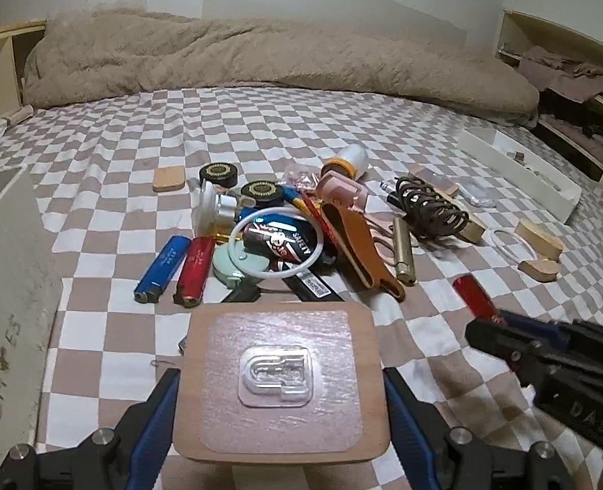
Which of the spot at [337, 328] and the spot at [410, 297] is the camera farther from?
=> spot at [410, 297]
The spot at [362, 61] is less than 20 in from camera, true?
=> No.
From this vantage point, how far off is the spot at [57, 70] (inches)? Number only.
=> 22.7
